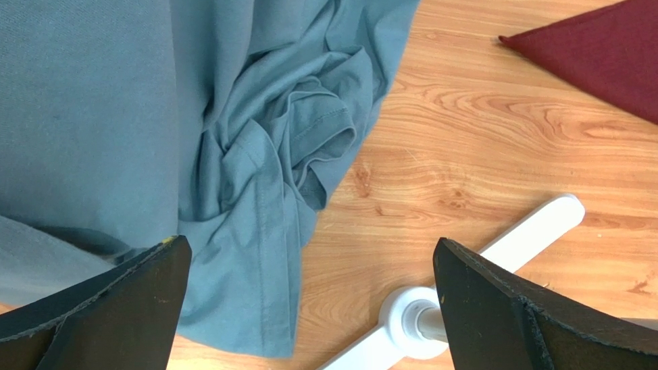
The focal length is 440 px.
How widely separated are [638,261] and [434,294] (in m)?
0.224

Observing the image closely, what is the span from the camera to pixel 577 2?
0.494m

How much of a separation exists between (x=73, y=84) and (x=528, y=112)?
0.417 meters

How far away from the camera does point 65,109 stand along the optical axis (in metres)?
0.156

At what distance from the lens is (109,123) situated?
0.571ft

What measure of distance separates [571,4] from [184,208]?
463 millimetres

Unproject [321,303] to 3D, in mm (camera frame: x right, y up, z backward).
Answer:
(-6, -100, -369)

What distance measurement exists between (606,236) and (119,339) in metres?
0.459

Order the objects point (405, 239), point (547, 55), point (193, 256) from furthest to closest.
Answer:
point (547, 55), point (405, 239), point (193, 256)

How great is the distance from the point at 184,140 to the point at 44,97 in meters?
0.159

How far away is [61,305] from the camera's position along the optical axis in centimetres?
8.5

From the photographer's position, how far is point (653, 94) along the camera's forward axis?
0.477 m

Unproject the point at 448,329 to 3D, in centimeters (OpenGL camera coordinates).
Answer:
(3.6, -4.4, -13.3)

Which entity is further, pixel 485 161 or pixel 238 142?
pixel 485 161

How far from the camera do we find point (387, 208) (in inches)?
15.72

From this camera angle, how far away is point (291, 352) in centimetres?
35.0

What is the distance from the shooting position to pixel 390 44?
40.1 centimetres

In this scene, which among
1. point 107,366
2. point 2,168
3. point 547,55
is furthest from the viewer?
point 547,55

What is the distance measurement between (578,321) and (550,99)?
43.1 centimetres

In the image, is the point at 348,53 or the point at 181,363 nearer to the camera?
the point at 181,363

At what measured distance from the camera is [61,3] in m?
0.130

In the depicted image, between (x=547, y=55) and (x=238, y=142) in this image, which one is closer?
(x=238, y=142)

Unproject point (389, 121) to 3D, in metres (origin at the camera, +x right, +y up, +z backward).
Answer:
(0.057, 0.060, -0.421)
